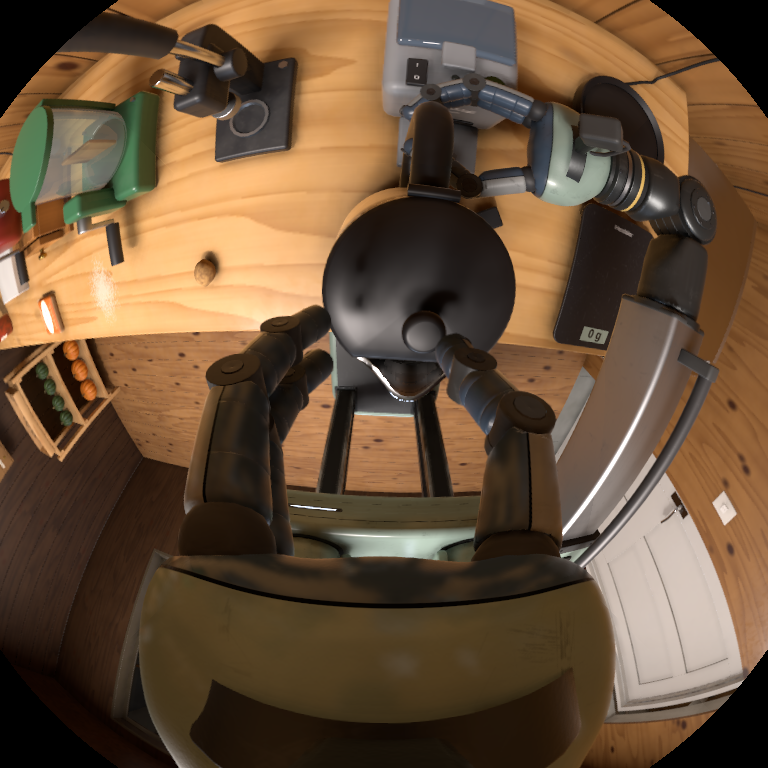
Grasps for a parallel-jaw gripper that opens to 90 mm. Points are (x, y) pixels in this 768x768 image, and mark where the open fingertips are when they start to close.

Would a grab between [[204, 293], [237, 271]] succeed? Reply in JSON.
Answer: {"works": false, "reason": "slips"}

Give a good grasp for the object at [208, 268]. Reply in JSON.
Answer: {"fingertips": [[195, 249], [225, 289]]}

